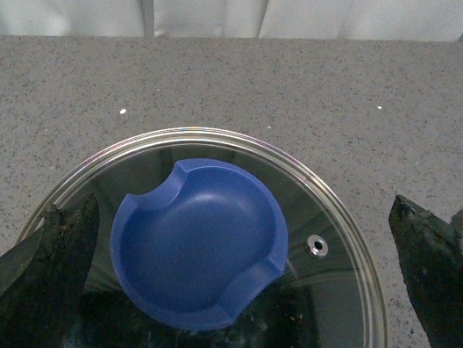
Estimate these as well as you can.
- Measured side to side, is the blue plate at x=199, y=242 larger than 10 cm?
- no
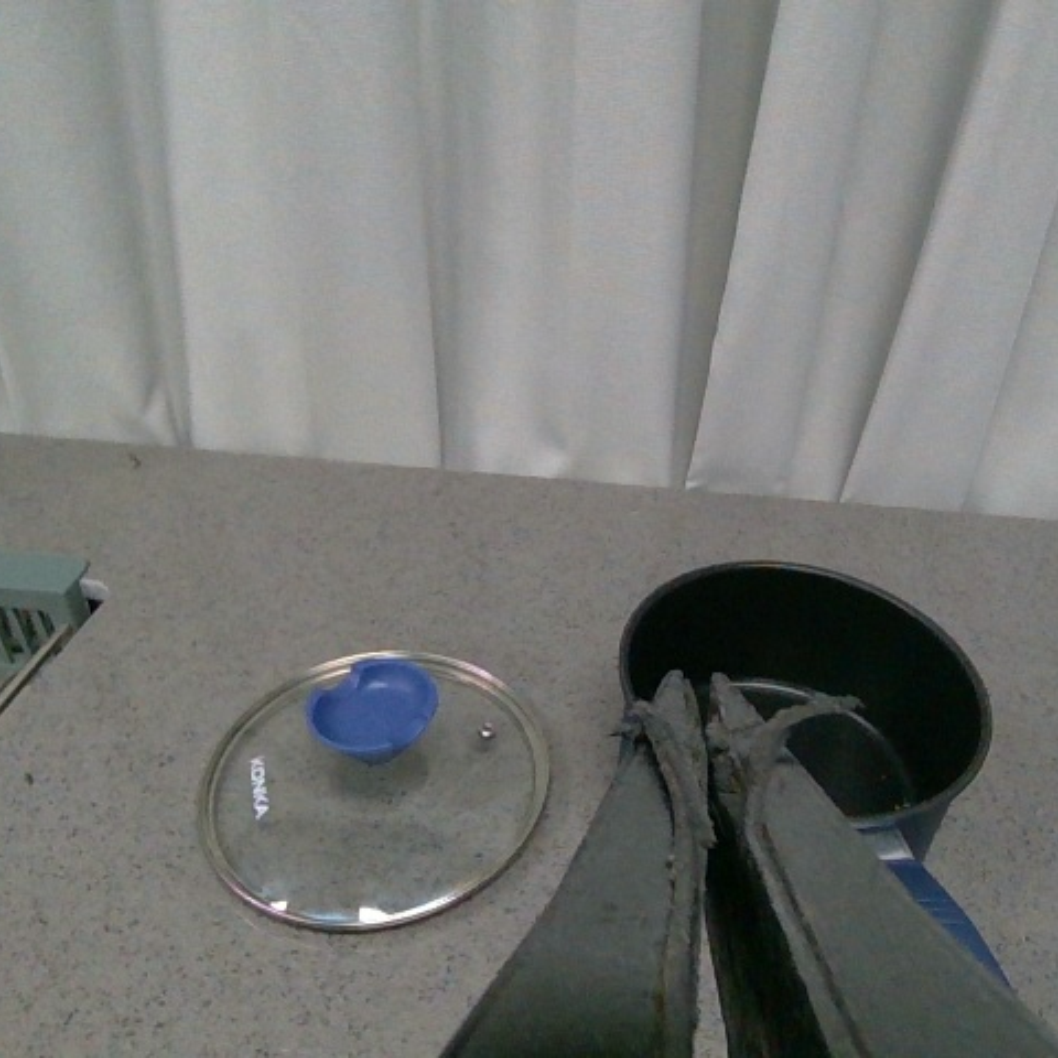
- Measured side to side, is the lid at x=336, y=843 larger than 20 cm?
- no
